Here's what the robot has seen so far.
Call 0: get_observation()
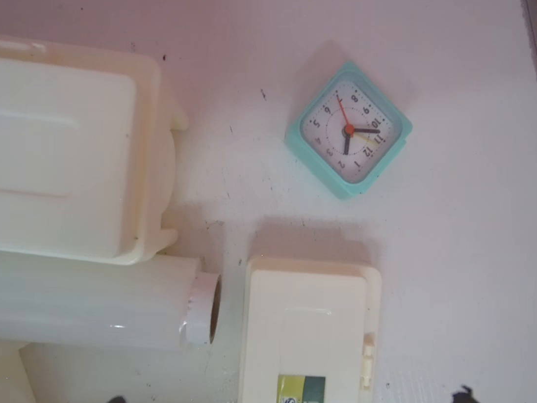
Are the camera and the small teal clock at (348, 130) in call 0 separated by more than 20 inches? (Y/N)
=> N
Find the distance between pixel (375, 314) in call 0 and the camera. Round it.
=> approximately 8 inches
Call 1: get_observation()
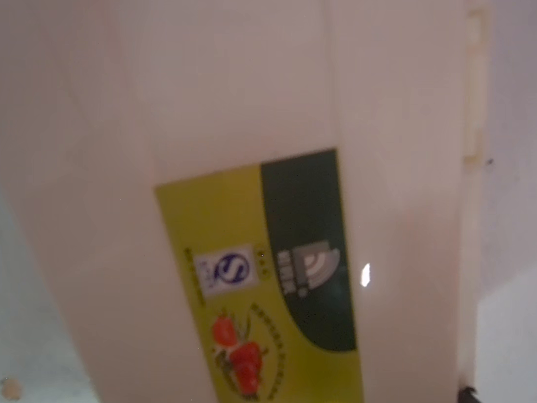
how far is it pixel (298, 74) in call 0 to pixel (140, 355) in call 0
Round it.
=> approximately 8 inches
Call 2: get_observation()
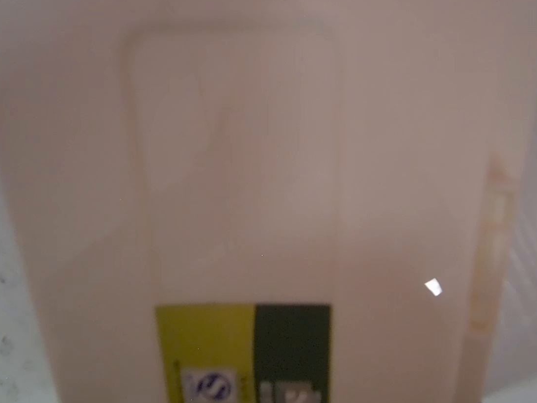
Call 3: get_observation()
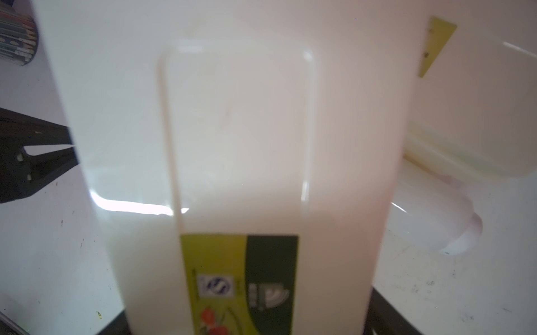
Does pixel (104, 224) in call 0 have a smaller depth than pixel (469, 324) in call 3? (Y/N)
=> Y
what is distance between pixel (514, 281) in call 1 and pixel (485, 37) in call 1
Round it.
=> approximately 3 inches
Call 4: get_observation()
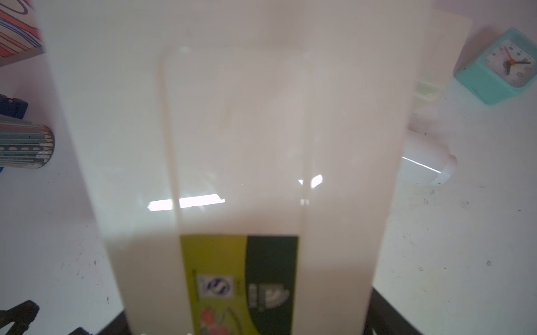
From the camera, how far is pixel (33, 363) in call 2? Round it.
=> approximately 4 inches
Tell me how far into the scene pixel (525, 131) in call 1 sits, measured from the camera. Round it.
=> approximately 4 inches
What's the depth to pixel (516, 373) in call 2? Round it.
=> approximately 3 inches
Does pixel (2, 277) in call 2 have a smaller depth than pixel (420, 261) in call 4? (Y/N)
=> Y
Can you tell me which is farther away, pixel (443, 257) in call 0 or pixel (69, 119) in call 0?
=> pixel (443, 257) in call 0
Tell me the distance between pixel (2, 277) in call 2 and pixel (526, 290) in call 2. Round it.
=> approximately 6 inches
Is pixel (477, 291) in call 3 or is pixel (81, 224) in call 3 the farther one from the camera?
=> pixel (81, 224) in call 3
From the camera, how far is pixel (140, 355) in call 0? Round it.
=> approximately 9 inches
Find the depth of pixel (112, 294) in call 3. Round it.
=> approximately 12 inches
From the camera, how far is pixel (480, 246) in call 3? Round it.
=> approximately 7 inches
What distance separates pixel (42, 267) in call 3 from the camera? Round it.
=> approximately 14 inches
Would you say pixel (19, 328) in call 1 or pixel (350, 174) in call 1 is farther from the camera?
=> pixel (19, 328) in call 1
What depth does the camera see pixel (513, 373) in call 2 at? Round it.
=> approximately 3 inches
